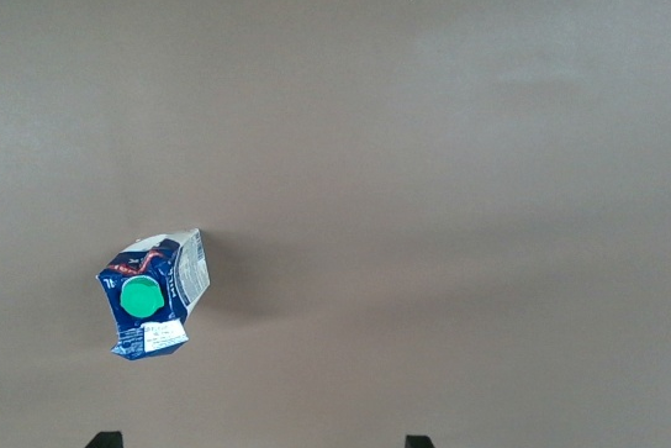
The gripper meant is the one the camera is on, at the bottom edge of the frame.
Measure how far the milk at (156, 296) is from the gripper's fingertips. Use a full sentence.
The separation between the fingertips and the milk at (156, 296) measures 25.3cm.

